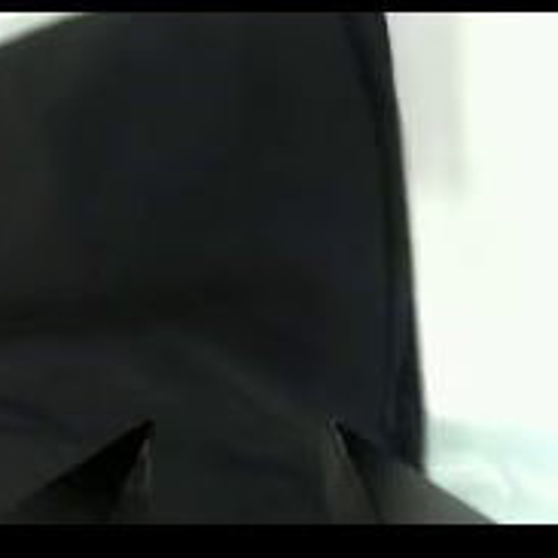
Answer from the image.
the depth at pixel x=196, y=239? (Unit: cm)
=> 24 centimeters
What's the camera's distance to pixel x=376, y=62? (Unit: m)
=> 0.20 meters
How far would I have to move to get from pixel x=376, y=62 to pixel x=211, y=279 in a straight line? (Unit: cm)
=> 9 centimeters
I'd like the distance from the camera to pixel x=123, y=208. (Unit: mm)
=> 255 millimeters
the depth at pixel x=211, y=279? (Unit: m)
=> 0.25 meters
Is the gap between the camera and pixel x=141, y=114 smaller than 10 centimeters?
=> Nope
